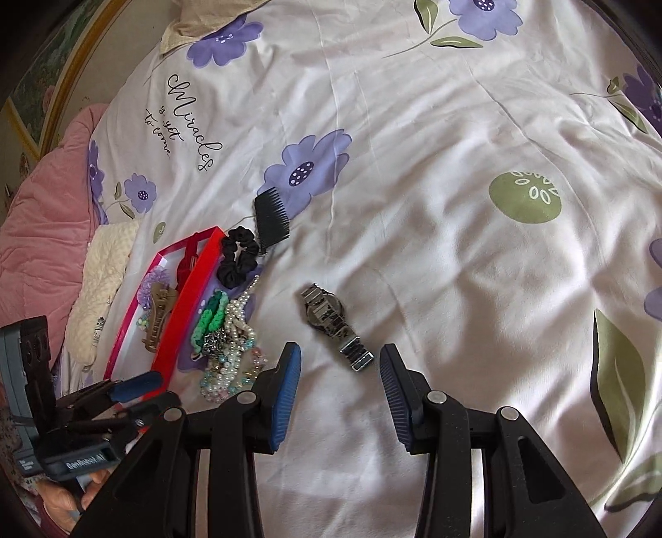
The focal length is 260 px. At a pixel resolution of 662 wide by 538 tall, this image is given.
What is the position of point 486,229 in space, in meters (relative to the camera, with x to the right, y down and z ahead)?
(0.111, -0.040, 0.162)

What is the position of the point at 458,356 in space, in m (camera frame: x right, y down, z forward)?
(0.070, 0.042, 0.130)

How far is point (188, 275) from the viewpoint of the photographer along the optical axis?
30.2 centimetres

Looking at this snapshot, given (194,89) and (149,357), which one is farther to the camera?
(194,89)

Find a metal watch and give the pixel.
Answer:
[335, 325]

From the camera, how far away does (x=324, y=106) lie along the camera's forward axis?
0.35m

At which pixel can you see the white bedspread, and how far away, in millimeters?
[435, 166], 219 millimeters

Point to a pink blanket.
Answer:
(46, 199)

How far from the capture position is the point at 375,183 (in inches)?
10.09

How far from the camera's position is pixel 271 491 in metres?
0.12

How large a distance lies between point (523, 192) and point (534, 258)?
6.3 cm

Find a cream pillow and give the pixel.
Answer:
(106,290)

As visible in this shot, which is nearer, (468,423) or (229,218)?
(468,423)

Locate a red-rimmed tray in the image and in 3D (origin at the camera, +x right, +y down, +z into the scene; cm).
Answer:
[195, 286], at (-17.7, 0.3, 28.3)

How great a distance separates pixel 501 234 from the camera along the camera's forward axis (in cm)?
15.4

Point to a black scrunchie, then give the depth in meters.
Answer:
(238,257), 0.304 meters

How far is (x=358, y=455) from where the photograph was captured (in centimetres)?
11.7

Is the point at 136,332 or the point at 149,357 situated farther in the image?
the point at 136,332

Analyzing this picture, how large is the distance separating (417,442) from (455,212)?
172mm

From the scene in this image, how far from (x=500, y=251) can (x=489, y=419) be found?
0.409ft

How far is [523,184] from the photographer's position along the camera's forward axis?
0.16 meters

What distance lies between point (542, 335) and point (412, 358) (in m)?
0.08

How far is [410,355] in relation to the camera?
5.76 inches
